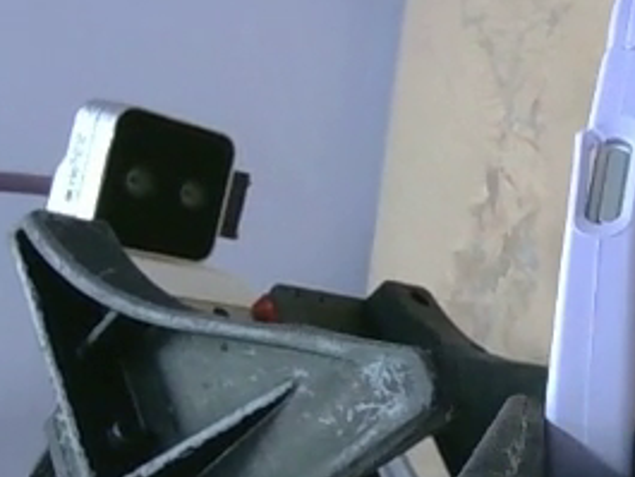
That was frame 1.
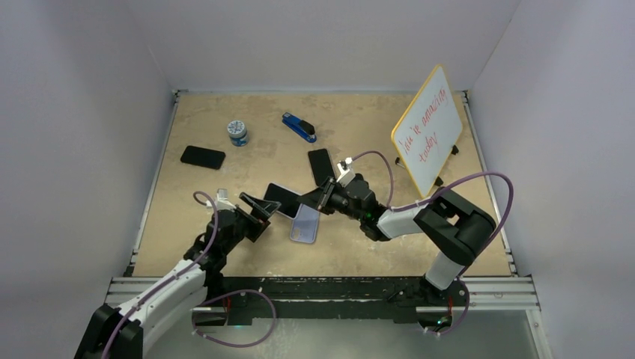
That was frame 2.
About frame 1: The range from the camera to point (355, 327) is 34 centimeters.
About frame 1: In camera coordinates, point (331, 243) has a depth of 68 centimeters.
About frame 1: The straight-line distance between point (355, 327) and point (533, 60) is 15 centimeters.
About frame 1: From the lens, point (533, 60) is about 42 centimeters away.
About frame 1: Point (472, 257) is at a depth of 48 centimeters.
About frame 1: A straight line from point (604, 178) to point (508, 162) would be 29 centimeters long.
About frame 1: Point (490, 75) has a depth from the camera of 47 centimeters.
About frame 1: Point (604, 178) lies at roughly 15 centimeters from the camera.
